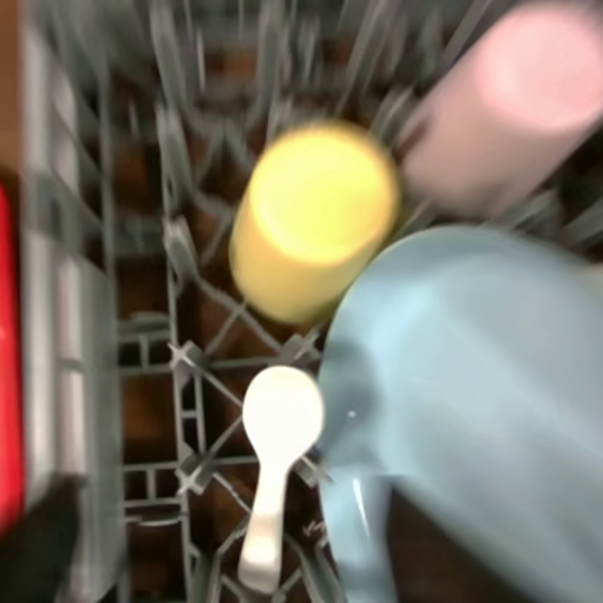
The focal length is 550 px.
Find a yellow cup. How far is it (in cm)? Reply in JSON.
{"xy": [314, 211], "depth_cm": 20.9}
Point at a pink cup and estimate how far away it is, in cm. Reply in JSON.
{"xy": [518, 92], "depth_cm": 20.9}
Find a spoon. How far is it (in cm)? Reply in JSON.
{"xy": [272, 453], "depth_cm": 23.1}
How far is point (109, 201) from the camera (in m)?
0.320
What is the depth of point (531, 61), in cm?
21.1
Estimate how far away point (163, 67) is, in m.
0.302
